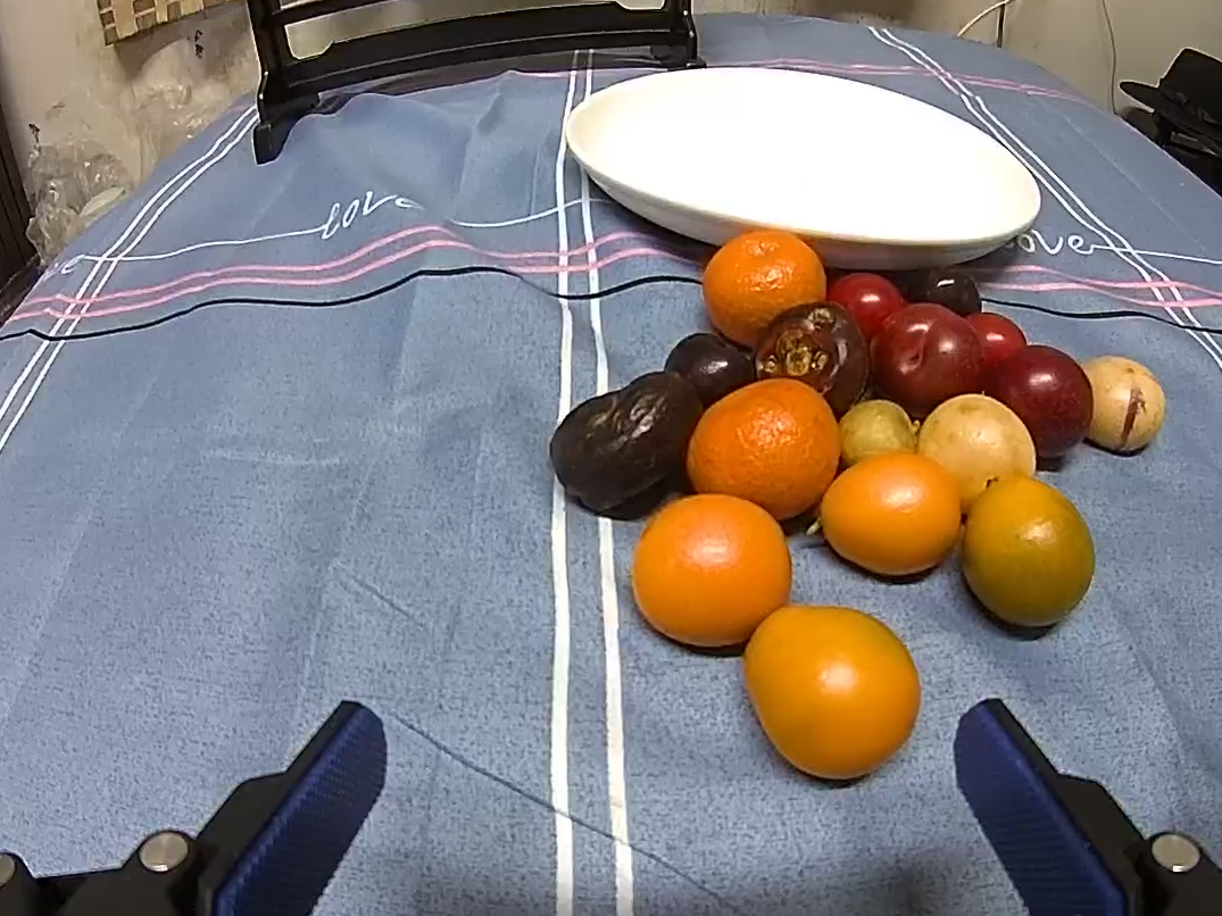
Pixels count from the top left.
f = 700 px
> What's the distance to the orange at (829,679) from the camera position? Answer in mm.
139 mm or so.
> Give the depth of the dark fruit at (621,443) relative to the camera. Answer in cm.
Around 18.8 cm.
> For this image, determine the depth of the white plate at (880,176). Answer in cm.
The depth is 35.6 cm.
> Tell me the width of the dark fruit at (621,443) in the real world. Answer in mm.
Roughly 31 mm.
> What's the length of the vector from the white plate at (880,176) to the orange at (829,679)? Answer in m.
Approximately 0.325 m.
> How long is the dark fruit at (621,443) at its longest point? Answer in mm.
Roughly 45 mm.
